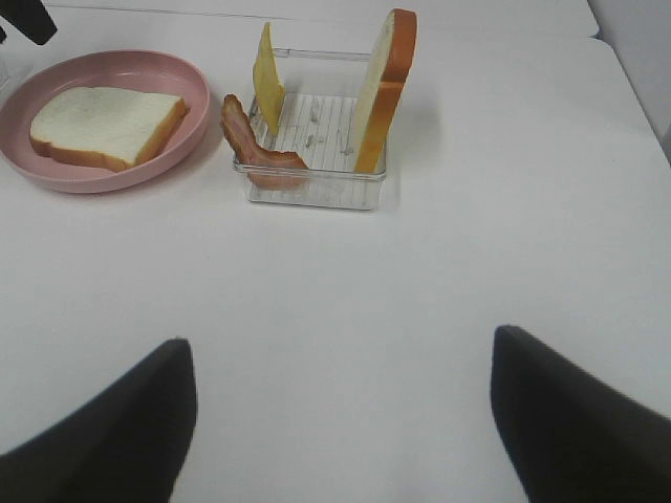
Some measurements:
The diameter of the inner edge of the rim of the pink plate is 0.198 m.
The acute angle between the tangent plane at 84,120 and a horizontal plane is 3°.
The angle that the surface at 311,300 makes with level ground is 0°.
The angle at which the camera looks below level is 52°.
